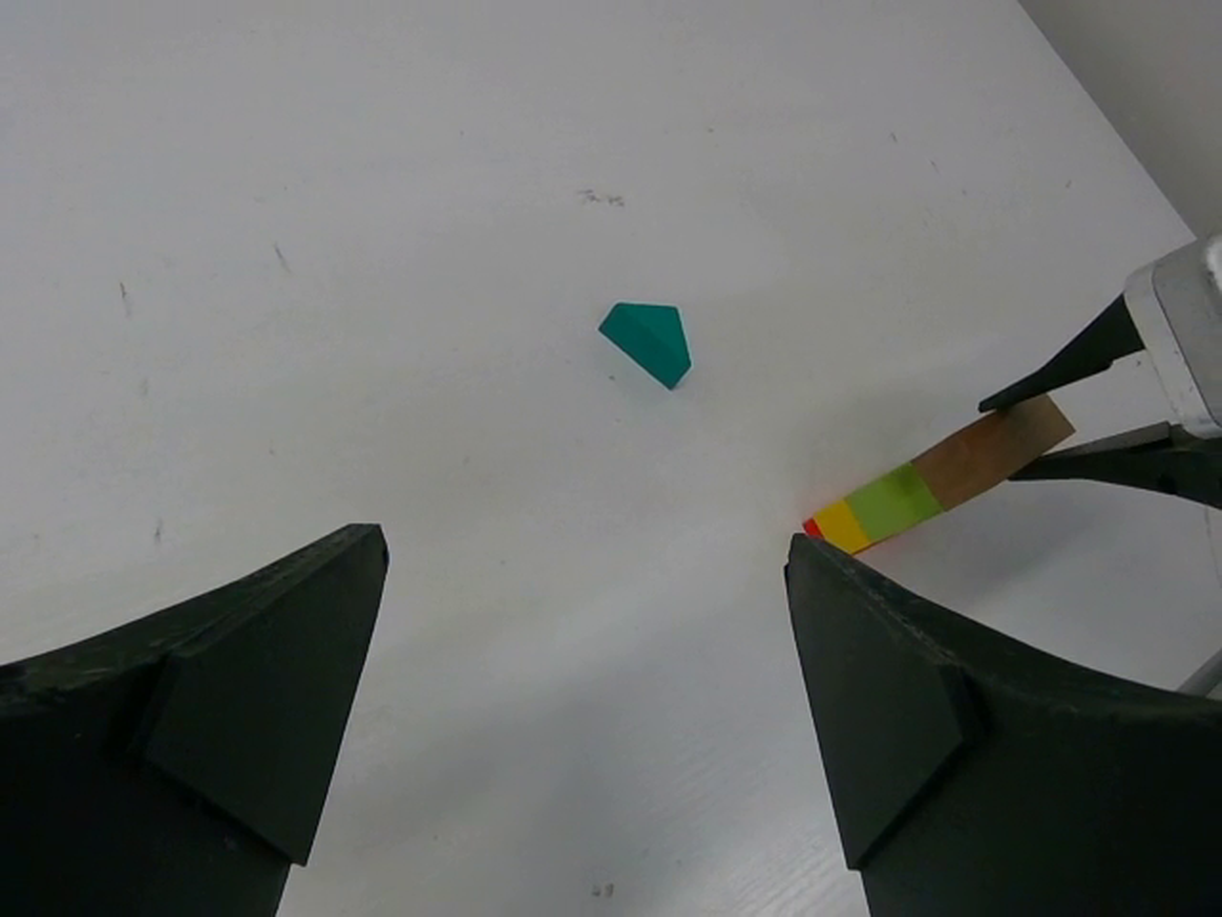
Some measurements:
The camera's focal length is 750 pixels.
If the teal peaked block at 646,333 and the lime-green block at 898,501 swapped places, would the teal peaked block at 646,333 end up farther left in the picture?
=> no
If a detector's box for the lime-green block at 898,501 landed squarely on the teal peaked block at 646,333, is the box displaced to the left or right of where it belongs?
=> left
